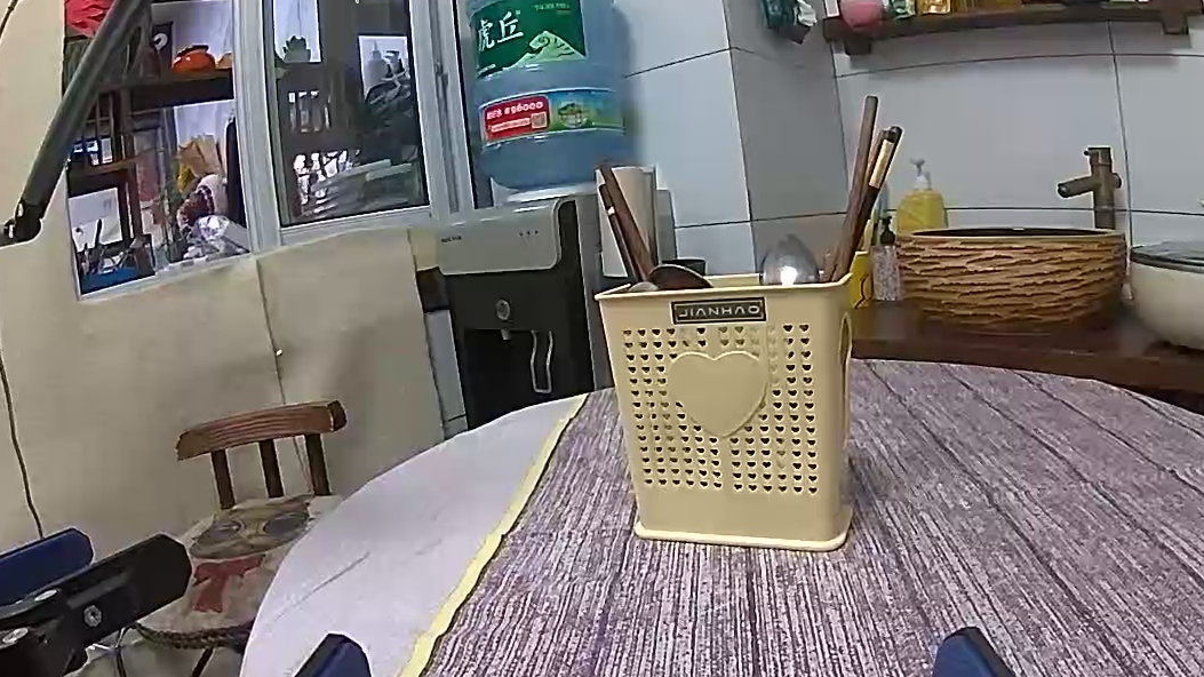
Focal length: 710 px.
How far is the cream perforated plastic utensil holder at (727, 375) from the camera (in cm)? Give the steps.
Real span ≈ 13.3 cm
Edges: (620, 412), (847, 412)
Apparent span = 847 - 620 = 227 px
Depth = focal length · real span / apparent span = 710 · 13.3 / 227 = 41.6 cm
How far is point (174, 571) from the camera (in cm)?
16.0
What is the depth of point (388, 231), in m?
1.15
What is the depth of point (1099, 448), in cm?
47.8
